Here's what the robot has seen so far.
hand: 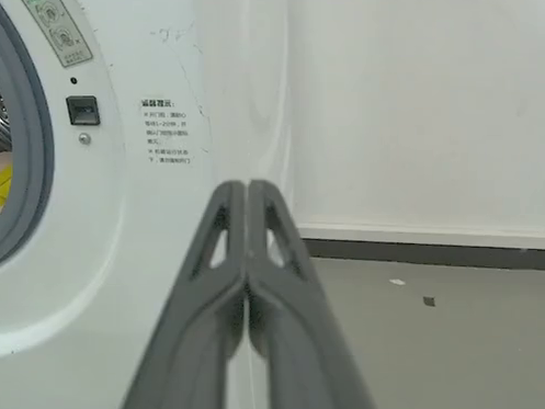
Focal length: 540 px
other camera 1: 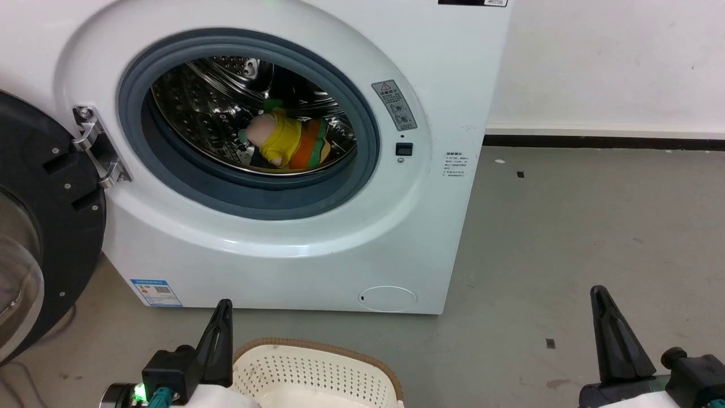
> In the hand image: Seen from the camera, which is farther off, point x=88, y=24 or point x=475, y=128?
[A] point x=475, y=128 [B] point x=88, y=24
[A] point x=475, y=128
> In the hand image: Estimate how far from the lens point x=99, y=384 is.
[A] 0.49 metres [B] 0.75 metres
[A] 0.49 metres
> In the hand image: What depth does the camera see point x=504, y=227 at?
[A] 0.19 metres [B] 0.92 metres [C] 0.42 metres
[B] 0.92 metres
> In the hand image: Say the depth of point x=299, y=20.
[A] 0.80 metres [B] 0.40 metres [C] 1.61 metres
[A] 0.80 metres
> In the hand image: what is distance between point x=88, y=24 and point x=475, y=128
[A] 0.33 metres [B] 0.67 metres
[B] 0.67 metres
